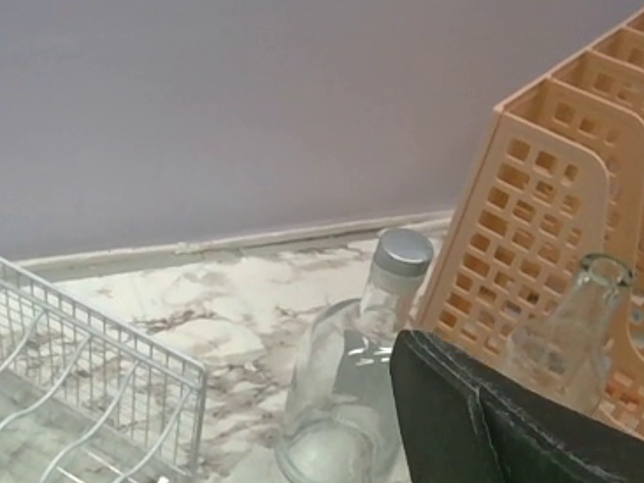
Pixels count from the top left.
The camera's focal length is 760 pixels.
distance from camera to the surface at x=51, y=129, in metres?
0.649

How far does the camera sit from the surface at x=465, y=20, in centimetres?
77.0

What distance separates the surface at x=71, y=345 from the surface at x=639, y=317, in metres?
0.512

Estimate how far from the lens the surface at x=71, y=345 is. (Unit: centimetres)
65.4

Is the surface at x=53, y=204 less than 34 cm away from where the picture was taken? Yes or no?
no

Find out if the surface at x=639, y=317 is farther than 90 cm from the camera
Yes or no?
no

